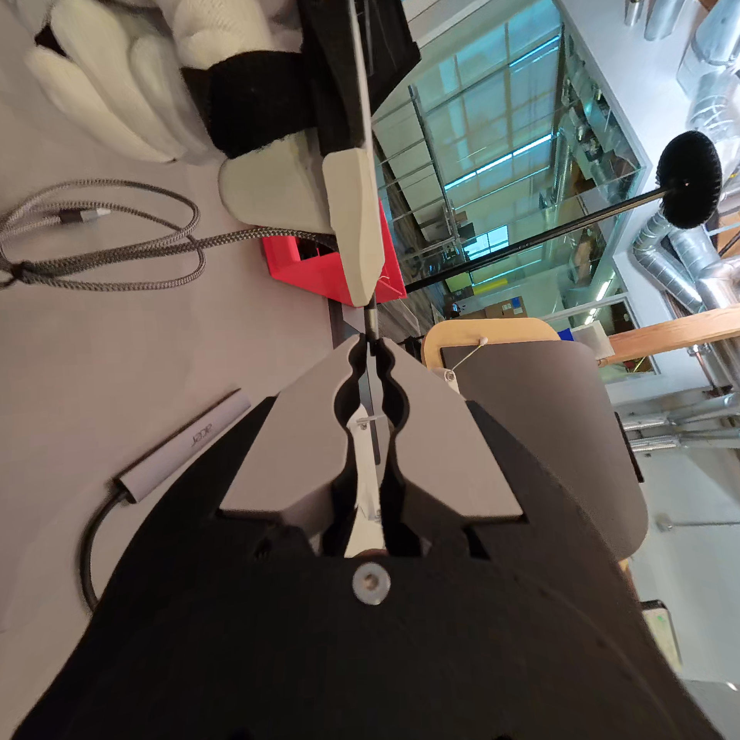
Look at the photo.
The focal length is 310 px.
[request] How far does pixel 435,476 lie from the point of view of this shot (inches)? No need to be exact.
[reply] It's about 3in away.
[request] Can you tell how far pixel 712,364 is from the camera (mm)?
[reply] I'd say 2945mm.
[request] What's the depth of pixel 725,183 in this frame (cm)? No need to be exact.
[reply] Roughly 253cm from the viewpoint.
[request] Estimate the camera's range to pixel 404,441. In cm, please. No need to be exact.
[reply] Estimated at 8cm.
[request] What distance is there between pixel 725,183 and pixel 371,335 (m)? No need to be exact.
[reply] Roughly 4.05m in a straight line.
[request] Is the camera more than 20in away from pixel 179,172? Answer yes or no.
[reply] No
